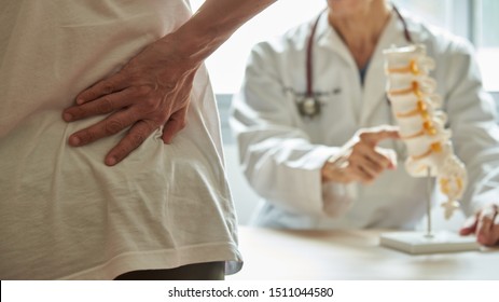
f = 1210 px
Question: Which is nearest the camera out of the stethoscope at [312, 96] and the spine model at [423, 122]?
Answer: the spine model

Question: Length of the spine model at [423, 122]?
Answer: 0.28 m

